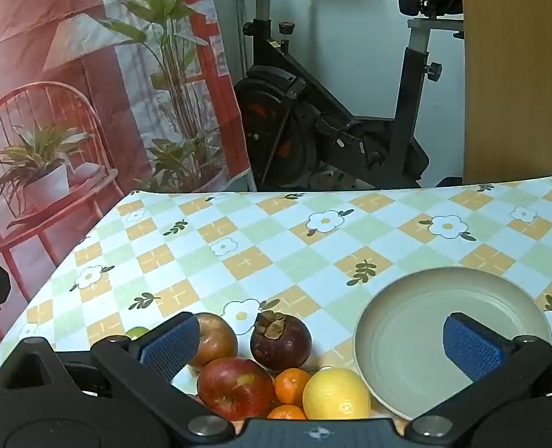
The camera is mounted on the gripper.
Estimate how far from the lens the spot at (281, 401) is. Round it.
12 inches
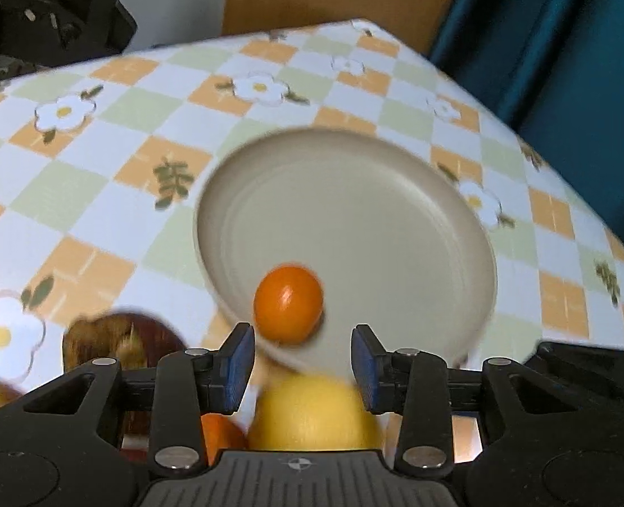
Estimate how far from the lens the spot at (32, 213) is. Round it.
9 inches
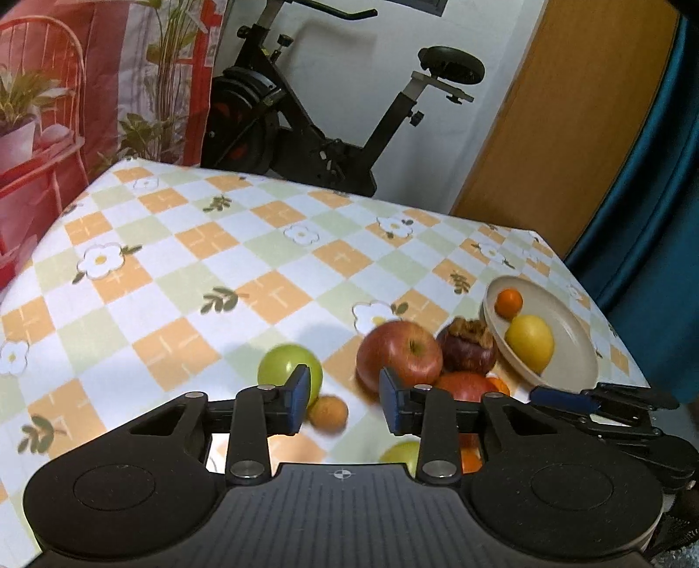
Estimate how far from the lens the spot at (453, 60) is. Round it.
26 inches
